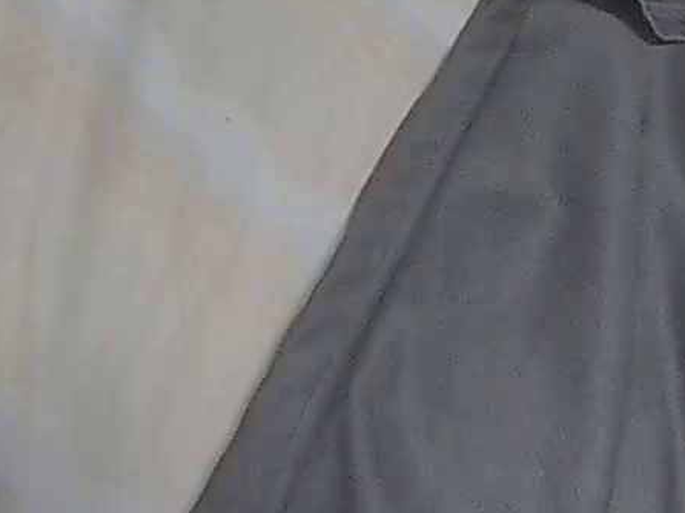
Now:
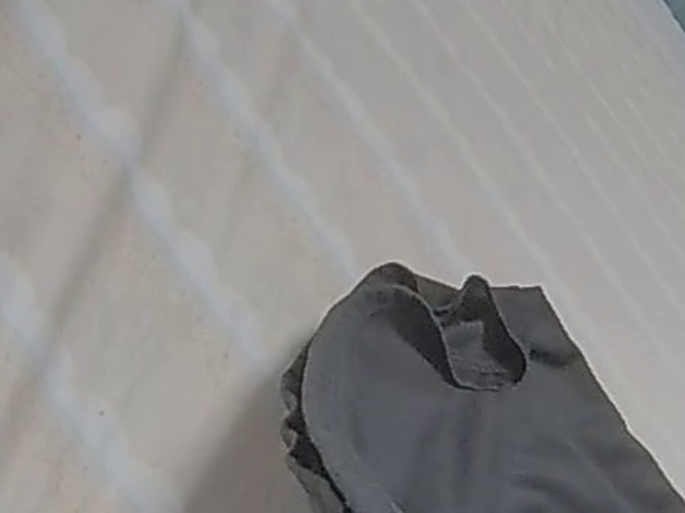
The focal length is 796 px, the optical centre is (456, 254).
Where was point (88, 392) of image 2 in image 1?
[200, 91]
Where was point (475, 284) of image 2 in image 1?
out of view
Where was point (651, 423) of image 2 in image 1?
out of view
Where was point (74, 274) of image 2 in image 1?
out of view
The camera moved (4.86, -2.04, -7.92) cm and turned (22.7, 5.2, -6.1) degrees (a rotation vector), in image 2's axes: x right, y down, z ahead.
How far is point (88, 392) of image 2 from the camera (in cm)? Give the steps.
In image 1: (200, 91)
Lens distortion: too large to triangulate
Depth by eye ≈ 23.6 cm
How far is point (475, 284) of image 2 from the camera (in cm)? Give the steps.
In image 1: out of view, so can't triangulate
Depth by eye ≈ 38.6 cm
